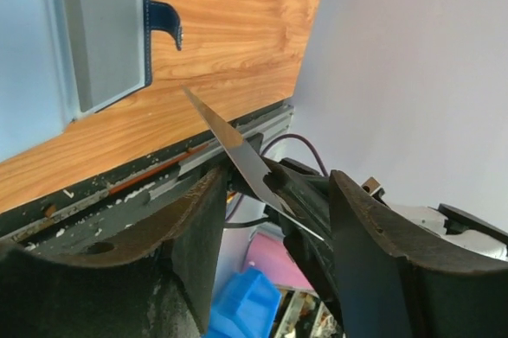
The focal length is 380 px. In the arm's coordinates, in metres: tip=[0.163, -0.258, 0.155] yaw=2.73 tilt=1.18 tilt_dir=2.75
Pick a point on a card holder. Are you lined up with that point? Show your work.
Card holder: pixel (35, 15)
Going straight down, the gripper lands at: (21, 86)
Offset right in the image: about 0.024 m
Offset up in the image: about 0.026 m
Image right, in the arm's axes = (cos(yaw), sin(yaw)) = (cos(2.73), sin(2.73)) = (-0.916, 0.400)
Image up, in the arm's axes = (-sin(yaw), cos(yaw)) = (-0.400, -0.916)
Move = offset right * image right + offset up * image up = 0.024 * (-0.916, 0.400) + 0.026 * (-0.400, -0.916) = (-0.032, -0.014) m
Target = tip + move = (0.163, -0.258) + (-0.032, -0.014) = (0.131, -0.272) m
Distance to move = sqrt((-0.032)^2 + (-0.014)^2) = 0.035 m
Lined up (within 0.02 m)? 0.035 >= 0.02, so no
